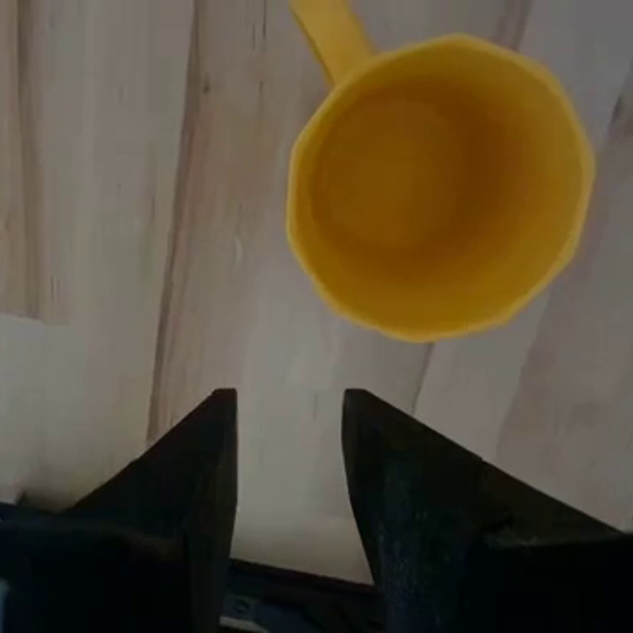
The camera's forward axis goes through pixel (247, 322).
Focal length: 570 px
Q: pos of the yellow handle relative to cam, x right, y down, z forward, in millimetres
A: [26, -84, 172]
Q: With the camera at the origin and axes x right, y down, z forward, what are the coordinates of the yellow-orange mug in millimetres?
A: [87, -71, 250]
